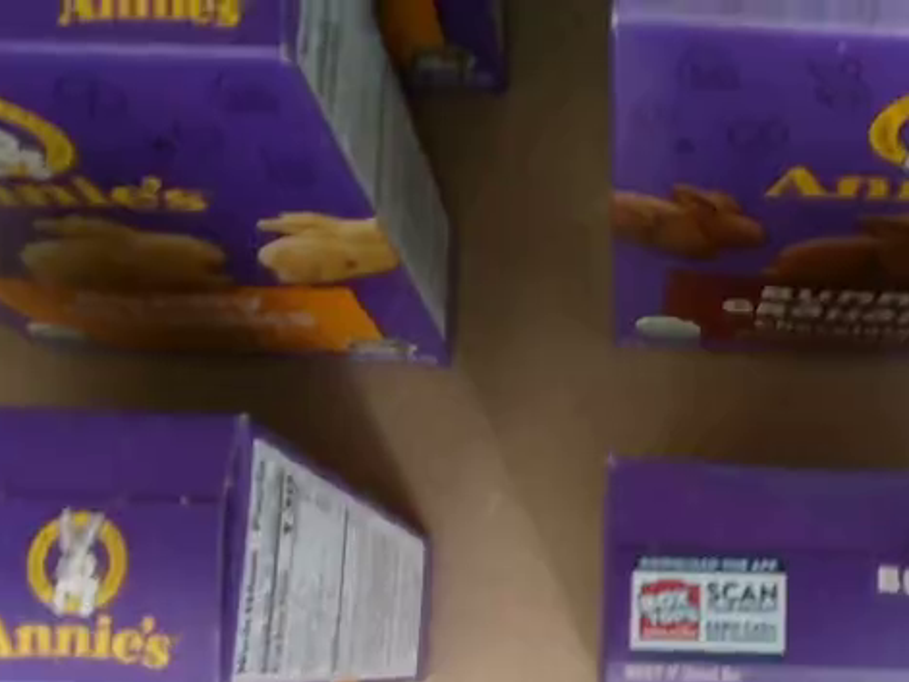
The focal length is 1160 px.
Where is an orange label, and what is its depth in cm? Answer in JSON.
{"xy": [288, 319], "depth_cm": 34.3}
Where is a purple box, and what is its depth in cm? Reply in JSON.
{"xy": [180, 561], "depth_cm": 18.7}
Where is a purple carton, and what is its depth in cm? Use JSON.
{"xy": [892, 174], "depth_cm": 25.2}
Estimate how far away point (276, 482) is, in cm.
20.9
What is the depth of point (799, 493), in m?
0.189
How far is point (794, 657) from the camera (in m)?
0.185
